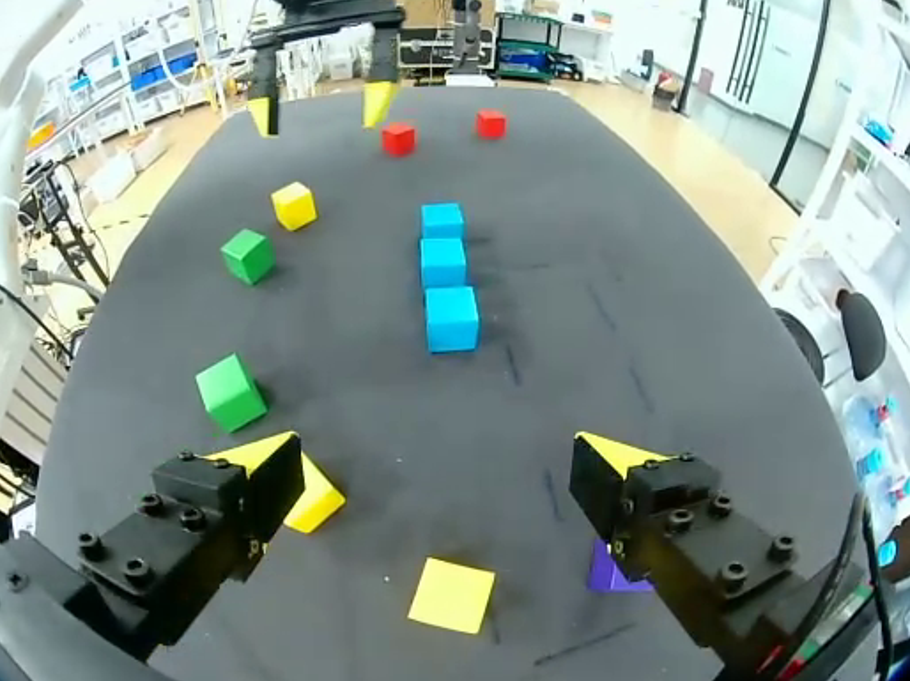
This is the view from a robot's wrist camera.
[request] If the green cube at pixel (232, 400) stays put and the yellow cube at pixel (452, 595) is nudged sideways toward it, is the yellow cube at pixel (452, 595) nudged left or right?
[a] right
[b] left
[reply] [b]
[request] If the image were rotated by 180 degrees, would the yellow cube at pixel (452, 595) lie to the right or left of the green cube at pixel (232, 400)?
[a] left
[b] right
[reply] [a]
